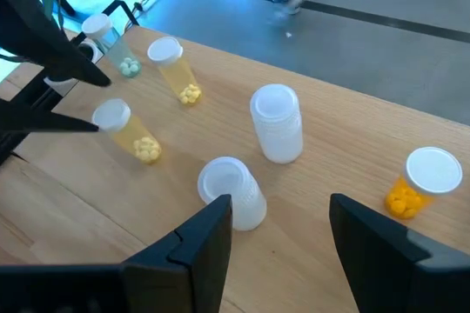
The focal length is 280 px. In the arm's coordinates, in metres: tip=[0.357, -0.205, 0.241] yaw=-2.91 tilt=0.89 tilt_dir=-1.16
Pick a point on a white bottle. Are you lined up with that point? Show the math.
White bottle: at (246, 202)
Spot straight below the gripper: (305, 253)
Offset right in the image ≈ -0.031 m
Offset up in the image ≈ 0.022 m
Image right, in the arm's axes = (cos(yaw), sin(yaw)) = (cos(-2.91), sin(-2.91)) = (-0.973, -0.230)
Image up, in the arm's axes = (-sin(yaw), cos(yaw)) = (0.230, -0.973)
Move = offset right × image right + offset up × image up = -0.031 × (-0.973, -0.230) + 0.022 × (0.230, -0.973) = (0.035, -0.014) m
Target = tip + move = (0.357, -0.205) + (0.035, -0.014) = (0.392, -0.219) m
Distance to move = √(0.035² + (-0.014)²) = 0.038 m
Lined up (within 0.02 m)? 0.038 ≥ 0.02, so no
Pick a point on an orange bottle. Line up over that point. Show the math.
Orange bottle: at (423, 177)
Spot straight below the gripper: (305, 253)
Offset right in the image ≈ 0.066 m
Offset up in the image ≈ 0.024 m
Image right, in the arm's axes = (cos(yaw), sin(yaw)) = (cos(-2.91), sin(-2.91)) = (-0.973, -0.230)
Image up, in the arm's axes = (-sin(yaw), cos(yaw)) = (0.230, -0.973)
Move = offset right × image right + offset up × image up = 0.066 × (-0.973, -0.230) + 0.024 × (0.230, -0.973) = (-0.059, -0.039) m
Target = tip + move = (0.357, -0.205) + (-0.059, -0.039) = (0.298, -0.244) m
Distance to move = √((-0.059)² + (-0.039)²) = 0.071 m
Lined up before moving (within 0.02 m)? 0.071 ≥ 0.02, so no
